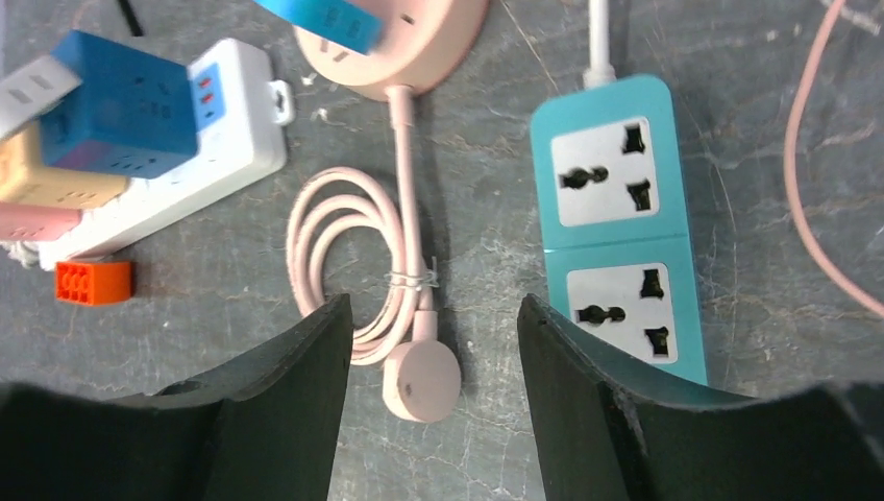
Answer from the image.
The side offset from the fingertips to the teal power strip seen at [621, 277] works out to 6.4 centimetres right.
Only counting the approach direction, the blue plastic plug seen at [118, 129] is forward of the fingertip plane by 11.9 centimetres.
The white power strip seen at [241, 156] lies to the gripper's left.
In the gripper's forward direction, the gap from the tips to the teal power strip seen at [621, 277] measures 1.0 centimetres.
